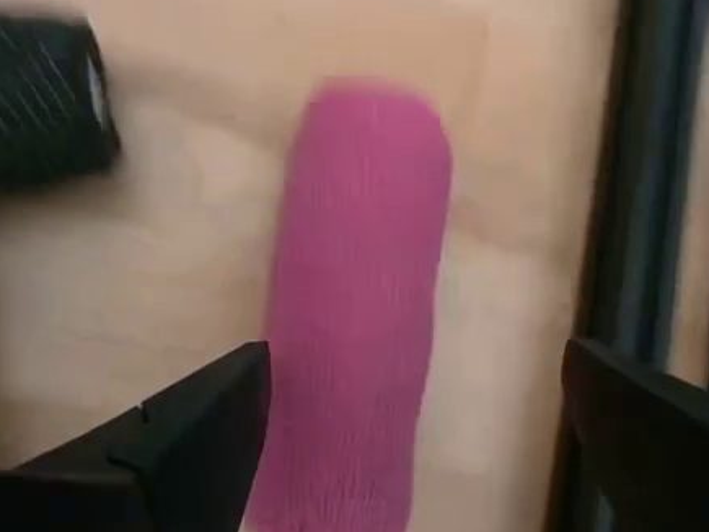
The estimated depth of the surface at (365,190) from the camera is 126 mm.
From the viewpoint of this photo, the small cylinder at pixel (354,307) is 124 mm away.
Depth-wise, the surface at (613,75) exceeds the surface at (191,188) by 27 mm.
Of the surface at (701,451) and the surface at (334,426), the camera is farther from the surface at (334,426).
For the surface at (245,384) versus the surface at (22,278), closer to the camera is the surface at (245,384).
